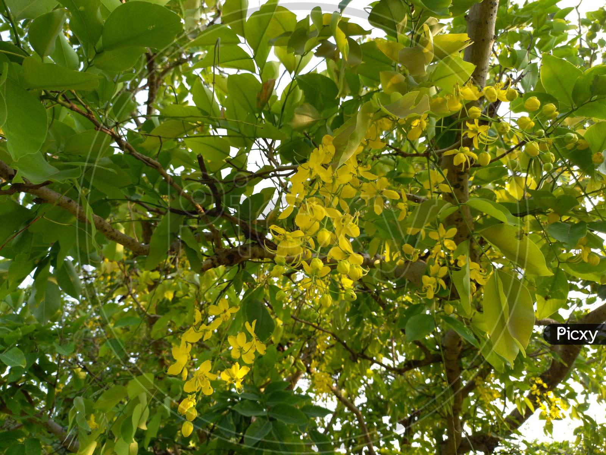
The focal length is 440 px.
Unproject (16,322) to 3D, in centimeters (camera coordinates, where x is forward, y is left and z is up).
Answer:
(114, 75, -25)

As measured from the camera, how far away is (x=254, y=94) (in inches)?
26.7

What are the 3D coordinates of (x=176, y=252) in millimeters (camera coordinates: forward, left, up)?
(917, 266, -53)

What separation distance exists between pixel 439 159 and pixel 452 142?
2.1 inches

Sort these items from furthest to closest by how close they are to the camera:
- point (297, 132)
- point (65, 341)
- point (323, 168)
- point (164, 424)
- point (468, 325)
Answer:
point (164, 424) → point (65, 341) → point (468, 325) → point (297, 132) → point (323, 168)

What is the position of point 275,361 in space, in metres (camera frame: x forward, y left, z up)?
(1.23, 0.08, -0.38)

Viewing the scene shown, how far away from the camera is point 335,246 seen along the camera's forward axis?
1.60ft

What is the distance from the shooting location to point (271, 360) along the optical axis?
1.20 m

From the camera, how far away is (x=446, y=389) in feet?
4.50

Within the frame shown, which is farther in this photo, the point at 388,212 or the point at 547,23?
the point at 547,23

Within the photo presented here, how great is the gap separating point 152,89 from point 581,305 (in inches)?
76.2

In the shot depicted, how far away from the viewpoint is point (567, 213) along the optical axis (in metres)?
0.66

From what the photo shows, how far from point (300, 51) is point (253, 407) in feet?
2.55

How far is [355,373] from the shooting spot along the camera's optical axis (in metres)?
1.80

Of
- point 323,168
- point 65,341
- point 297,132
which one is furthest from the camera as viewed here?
point 65,341

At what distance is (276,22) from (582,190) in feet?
1.88

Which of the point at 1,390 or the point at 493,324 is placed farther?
the point at 1,390

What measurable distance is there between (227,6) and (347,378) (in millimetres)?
1523

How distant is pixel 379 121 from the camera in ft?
1.65

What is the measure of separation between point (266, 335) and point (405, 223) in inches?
11.3

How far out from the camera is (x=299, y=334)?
2.06 m

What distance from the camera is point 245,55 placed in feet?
2.23

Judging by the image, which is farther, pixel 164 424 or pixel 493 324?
pixel 164 424
